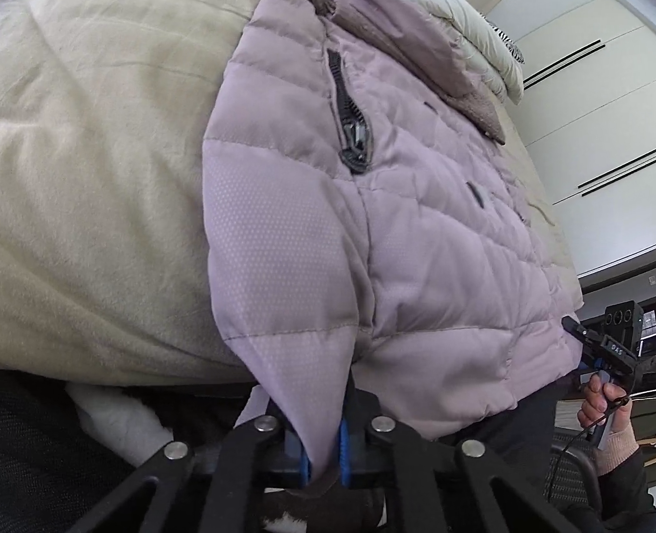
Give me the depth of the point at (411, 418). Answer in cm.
14.5 centimeters
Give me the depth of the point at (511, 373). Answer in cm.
23.3 centimeters
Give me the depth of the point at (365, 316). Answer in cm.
12.0 centimeters
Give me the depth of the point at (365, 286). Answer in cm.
11.6 centimeters
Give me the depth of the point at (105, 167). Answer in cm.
8.4 centimeters
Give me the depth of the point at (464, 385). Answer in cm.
17.3 centimeters
